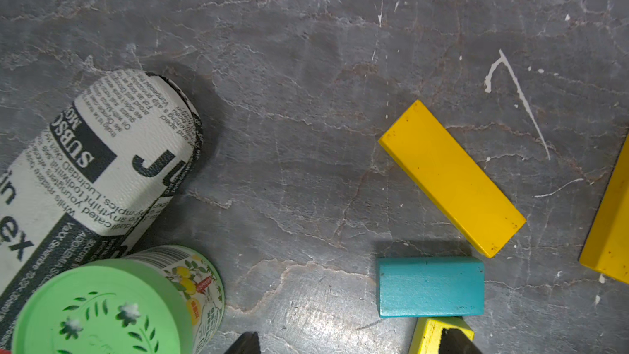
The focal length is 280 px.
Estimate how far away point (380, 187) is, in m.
0.171
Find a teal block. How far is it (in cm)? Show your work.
Pixel: (424, 285)
Opposite edges: (379, 287), (483, 286)
Apparent size = √((483 − 379)² + (287 − 286)²) = 104 px
Physical size ≈ 6.0 cm
Depth = focal length × physical size / apparent size = 280 × 6.0 / 104 = 16.2 cm
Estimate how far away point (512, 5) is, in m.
0.170
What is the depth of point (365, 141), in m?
0.170
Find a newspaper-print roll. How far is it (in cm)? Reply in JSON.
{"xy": [90, 184], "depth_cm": 12.6}
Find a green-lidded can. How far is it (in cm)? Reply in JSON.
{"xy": [112, 330], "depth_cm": 11.7}
